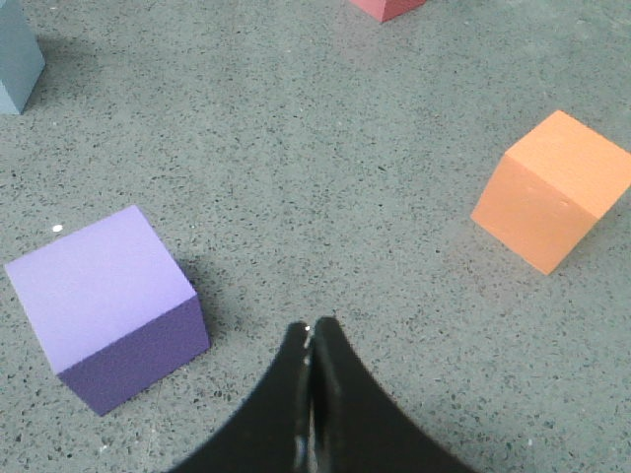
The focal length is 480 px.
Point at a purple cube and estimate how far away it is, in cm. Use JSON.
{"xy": [110, 304], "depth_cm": 20.6}
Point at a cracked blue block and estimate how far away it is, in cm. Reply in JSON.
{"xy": [21, 54], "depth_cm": 34.7}
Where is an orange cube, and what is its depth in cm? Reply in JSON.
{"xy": [564, 174], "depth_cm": 27.1}
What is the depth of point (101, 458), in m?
0.225
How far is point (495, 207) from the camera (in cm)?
30.4
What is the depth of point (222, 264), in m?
0.290
